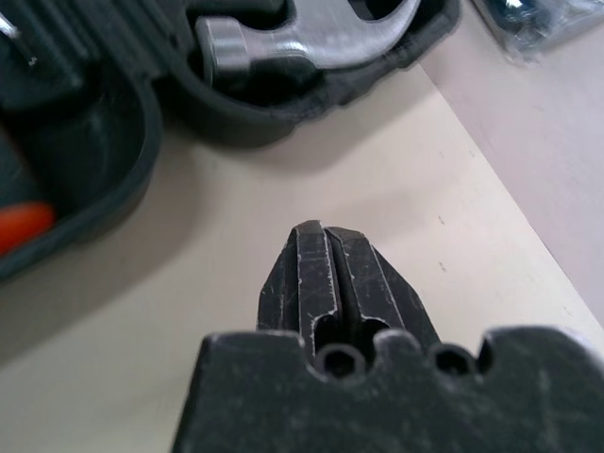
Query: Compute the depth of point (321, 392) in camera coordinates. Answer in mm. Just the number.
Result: 53
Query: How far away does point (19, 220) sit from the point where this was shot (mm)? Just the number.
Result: 82
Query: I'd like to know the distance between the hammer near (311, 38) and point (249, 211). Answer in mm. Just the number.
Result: 65
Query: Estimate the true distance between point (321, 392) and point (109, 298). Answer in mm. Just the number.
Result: 73
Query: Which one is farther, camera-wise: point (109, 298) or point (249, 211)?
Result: point (249, 211)
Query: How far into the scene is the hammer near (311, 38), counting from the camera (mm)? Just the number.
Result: 131
